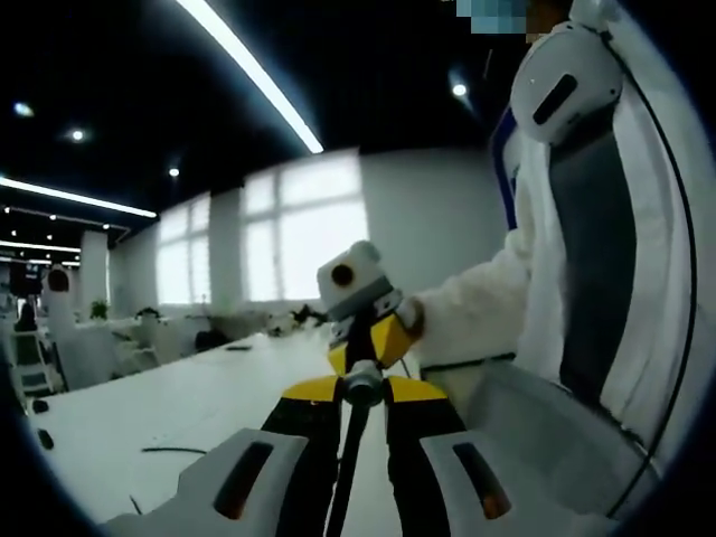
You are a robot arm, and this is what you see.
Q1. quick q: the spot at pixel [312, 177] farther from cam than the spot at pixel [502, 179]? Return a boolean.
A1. True

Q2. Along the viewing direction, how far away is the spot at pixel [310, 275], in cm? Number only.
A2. 269

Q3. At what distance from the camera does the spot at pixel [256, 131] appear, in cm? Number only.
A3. 239

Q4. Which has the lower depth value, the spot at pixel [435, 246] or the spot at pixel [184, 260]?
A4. spot at pixel [435, 246]

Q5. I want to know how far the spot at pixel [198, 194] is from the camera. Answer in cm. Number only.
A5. 301

